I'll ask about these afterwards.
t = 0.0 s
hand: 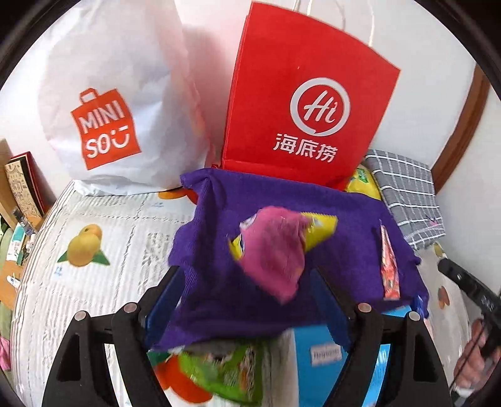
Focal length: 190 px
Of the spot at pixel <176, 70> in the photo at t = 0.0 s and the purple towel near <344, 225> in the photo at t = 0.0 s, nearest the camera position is the spot at pixel <176, 70> in the photo at t = 0.0 s.
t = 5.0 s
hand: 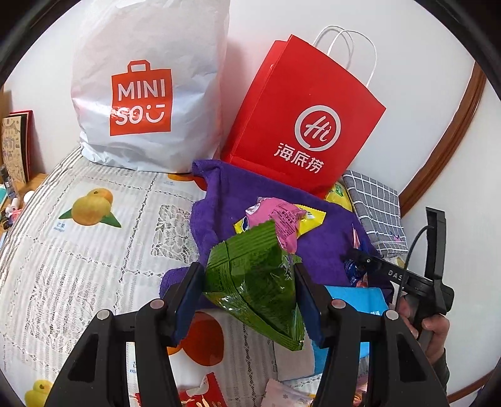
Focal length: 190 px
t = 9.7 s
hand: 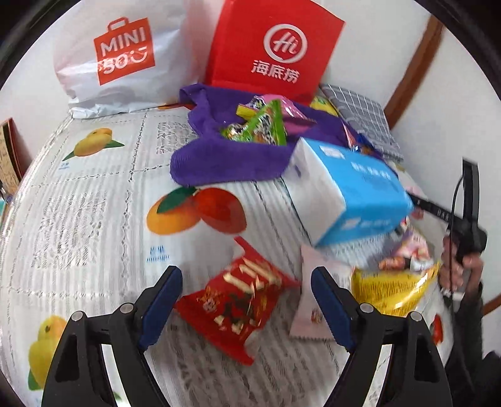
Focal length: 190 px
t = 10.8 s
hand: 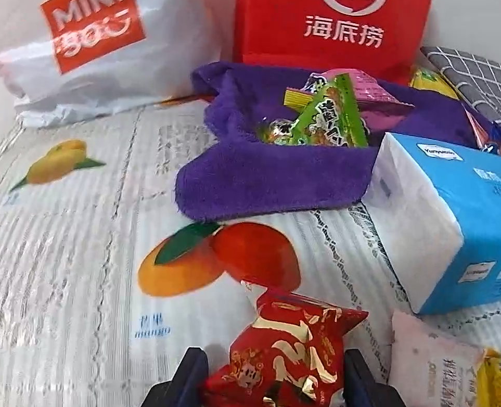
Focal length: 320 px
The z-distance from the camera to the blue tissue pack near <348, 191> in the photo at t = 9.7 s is 13.3 cm.
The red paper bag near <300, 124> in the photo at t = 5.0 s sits 27.2 cm from the camera.
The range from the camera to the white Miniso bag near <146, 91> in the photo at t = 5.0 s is 17.6 cm.
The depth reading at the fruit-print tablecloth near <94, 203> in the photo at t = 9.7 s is 12.9 cm.
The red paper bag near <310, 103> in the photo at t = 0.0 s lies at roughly 20.1 cm from the camera.
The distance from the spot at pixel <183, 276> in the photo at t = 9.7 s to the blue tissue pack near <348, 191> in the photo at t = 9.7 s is 13.4 cm.
